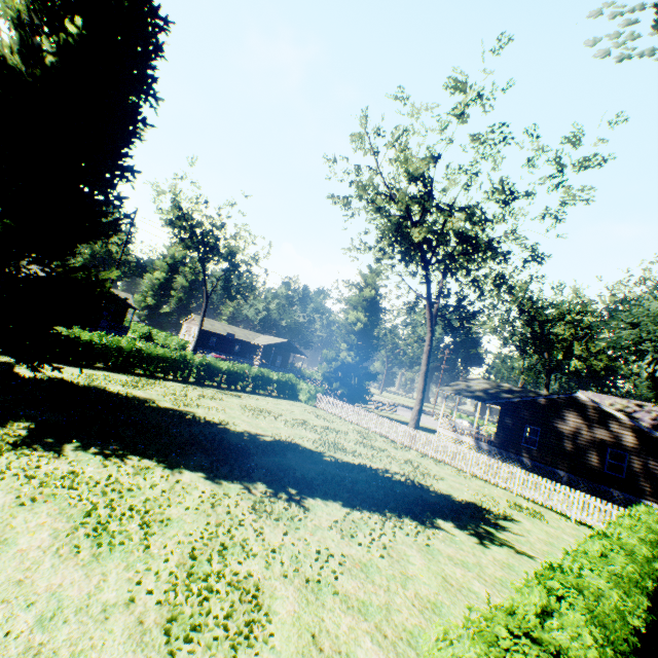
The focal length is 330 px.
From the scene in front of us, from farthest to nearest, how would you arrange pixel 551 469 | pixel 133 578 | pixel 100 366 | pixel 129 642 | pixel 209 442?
pixel 551 469
pixel 100 366
pixel 209 442
pixel 133 578
pixel 129 642

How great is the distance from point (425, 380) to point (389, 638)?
781 inches

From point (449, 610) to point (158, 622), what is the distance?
17.5 feet

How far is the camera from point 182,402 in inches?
703

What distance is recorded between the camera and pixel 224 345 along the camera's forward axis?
61.9m

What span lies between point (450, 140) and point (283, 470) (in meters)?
18.7

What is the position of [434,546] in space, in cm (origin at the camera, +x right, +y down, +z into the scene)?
(289, 596, 902)

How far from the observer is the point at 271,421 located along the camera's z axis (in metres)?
19.4

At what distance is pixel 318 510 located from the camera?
30.6 ft

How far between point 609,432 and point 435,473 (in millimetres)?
14375

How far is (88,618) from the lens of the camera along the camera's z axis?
434 cm

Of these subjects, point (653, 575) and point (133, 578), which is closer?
point (133, 578)

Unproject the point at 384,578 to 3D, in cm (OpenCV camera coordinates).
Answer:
(116, 527, 696)

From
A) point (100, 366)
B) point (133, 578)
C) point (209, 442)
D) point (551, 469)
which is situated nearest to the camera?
point (133, 578)

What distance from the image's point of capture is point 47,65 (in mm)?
11781

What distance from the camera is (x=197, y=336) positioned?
44.3 meters

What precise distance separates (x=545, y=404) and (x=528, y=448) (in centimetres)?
360

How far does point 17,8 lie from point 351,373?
33374 mm

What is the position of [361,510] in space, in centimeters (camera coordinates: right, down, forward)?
(99, 557, 1010)

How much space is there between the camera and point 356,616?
5.66m

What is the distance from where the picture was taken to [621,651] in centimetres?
408

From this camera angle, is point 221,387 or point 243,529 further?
point 221,387
